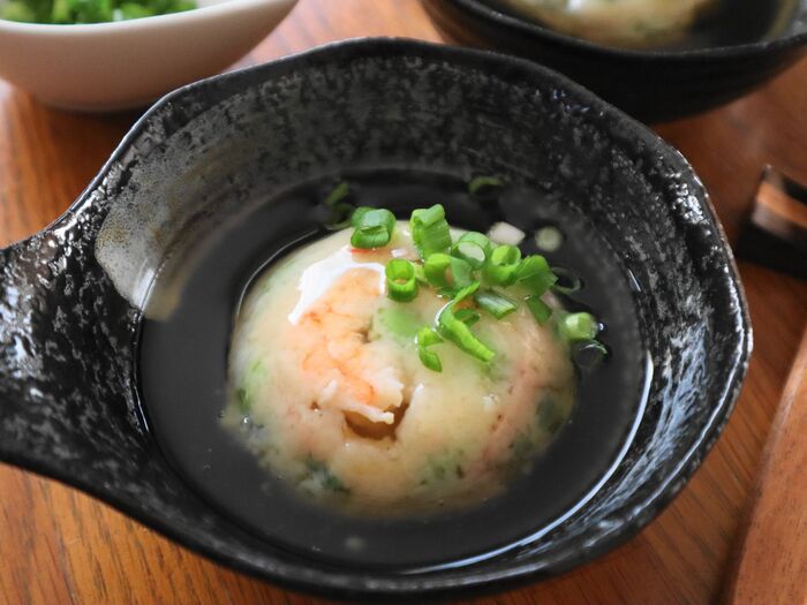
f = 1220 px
Estimate the bowl rim at <467, 573>'s real width, not how big it looks in the image. No need to be exact.
=> 12 centimeters, roughly.
How wide is the broth in bowl at <371, 380>, so I know how far to open the claw? No need to be exact.
=> It measures about 10 centimeters.
Tell me if the shrimp piece at <349, 355> would slide into a 3 centimeters opening without touching the sides.
=> yep
What is the depth value of the shrimp piece at <349, 355>? No need to be exact.
=> Somewhere near 25 centimeters.
Okay, the bowl rim at <467, 573> versus the broth in bowl at <371, 380>: which one's closer to the camera?
=> The bowl rim, by the look of it.
